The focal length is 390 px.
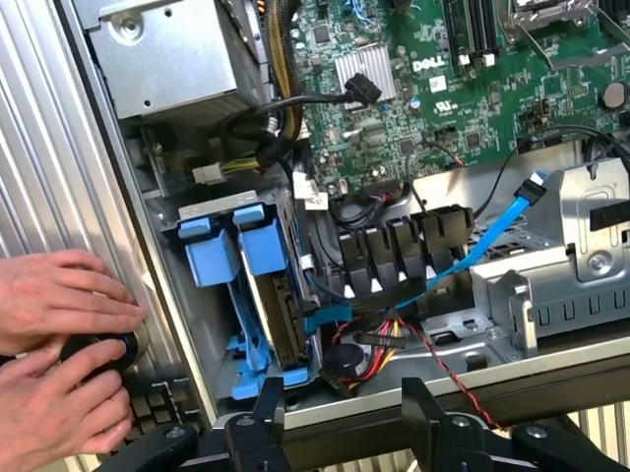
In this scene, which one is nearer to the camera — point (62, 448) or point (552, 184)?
point (552, 184)

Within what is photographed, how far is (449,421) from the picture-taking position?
0.097 metres

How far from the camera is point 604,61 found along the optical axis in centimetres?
32.8

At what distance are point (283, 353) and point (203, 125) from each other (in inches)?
6.67

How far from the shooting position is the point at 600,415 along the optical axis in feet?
1.433

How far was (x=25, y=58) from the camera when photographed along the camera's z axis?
1.134ft

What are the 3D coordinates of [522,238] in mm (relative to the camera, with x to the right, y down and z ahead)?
(170, -2, 314)

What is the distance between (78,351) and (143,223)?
0.716 ft

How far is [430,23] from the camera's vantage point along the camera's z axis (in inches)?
12.64

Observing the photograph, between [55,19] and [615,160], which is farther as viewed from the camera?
[55,19]

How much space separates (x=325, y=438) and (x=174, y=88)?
213 millimetres

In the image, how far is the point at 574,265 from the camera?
0.933ft

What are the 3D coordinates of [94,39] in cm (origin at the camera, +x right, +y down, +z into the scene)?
(-10.6, -9.8, 18.6)

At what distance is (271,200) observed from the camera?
22.5 cm

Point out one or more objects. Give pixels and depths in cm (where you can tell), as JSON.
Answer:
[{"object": "blue data cable", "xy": [493, 231]}, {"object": "drive cage", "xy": [296, 380], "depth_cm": 23.3}]

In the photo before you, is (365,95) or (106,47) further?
(365,95)

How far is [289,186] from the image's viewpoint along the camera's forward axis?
1.011 ft

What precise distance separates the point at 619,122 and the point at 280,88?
30.5 cm
